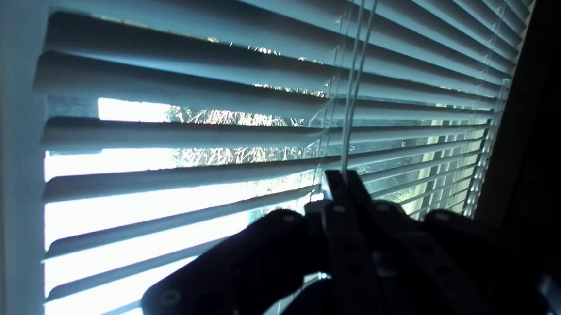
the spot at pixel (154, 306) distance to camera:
8.1 centimeters
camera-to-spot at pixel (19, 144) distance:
15.7 centimeters
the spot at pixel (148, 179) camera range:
20.0 centimeters
